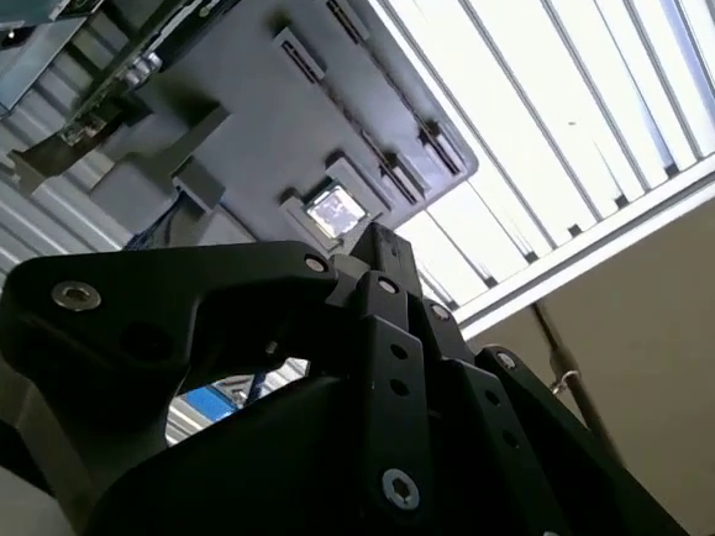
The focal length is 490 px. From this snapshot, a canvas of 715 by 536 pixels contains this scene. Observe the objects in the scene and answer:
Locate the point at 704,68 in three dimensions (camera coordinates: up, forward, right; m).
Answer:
(0.135, 0.324, 0.234)

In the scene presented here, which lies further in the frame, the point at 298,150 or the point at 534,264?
the point at 534,264

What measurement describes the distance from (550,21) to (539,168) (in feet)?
0.328

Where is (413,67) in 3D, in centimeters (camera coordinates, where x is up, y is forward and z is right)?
(13.2, 32.0, 3.6)

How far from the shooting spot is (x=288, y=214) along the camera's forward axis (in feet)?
1.210

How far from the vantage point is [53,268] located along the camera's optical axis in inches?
2.92

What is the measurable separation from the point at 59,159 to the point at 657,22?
0.368m

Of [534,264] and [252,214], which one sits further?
[534,264]

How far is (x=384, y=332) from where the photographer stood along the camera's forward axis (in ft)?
0.310

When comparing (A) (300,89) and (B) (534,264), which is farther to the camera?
(B) (534,264)

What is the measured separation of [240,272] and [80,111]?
0.749 ft

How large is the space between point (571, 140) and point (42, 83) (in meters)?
0.374

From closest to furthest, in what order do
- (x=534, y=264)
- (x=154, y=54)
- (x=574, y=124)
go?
(x=154, y=54) → (x=574, y=124) → (x=534, y=264)

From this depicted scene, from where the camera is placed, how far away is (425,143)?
0.345 m

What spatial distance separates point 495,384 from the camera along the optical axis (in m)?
0.096

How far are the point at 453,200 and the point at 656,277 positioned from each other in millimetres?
597

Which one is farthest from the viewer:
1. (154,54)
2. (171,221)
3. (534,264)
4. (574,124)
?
(534,264)

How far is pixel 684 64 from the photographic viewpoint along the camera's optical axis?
0.323 metres

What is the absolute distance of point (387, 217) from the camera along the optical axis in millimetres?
371

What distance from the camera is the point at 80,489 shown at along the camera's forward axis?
0.061 m

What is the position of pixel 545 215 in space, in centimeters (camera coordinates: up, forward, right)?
(4.1, 38.3, 14.8)

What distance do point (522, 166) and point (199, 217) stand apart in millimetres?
237

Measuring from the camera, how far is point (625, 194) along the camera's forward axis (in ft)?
1.226
